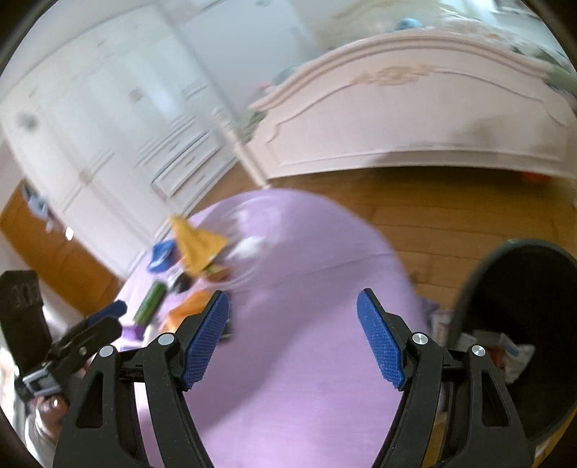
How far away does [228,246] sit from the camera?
11.69 inches

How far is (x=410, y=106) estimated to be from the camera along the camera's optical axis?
2.107ft

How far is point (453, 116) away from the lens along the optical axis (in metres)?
0.57

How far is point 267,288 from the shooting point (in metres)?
0.21

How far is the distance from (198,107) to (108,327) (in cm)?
268.0

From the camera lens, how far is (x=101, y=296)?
2097 mm

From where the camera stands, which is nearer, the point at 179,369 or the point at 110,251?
the point at 179,369

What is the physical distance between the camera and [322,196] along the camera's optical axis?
126.4 centimetres

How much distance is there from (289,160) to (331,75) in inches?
22.75

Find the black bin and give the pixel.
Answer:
(523,324)

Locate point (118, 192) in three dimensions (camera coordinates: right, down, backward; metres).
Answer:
(-1.561, -0.436, -1.559)

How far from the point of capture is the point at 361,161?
994 millimetres

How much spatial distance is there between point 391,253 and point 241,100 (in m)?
2.94

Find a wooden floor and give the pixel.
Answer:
[451,212]

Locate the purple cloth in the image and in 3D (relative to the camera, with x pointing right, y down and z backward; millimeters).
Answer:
(299, 360), at (8, 91, -150)

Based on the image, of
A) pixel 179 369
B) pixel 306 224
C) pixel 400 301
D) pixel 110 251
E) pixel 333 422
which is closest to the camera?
pixel 179 369

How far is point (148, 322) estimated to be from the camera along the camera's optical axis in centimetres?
27.6

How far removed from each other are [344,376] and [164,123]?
2.51 m

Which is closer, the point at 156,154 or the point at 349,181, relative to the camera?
the point at 349,181

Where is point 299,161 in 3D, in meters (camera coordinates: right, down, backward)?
(0.053, -0.437, -1.176)
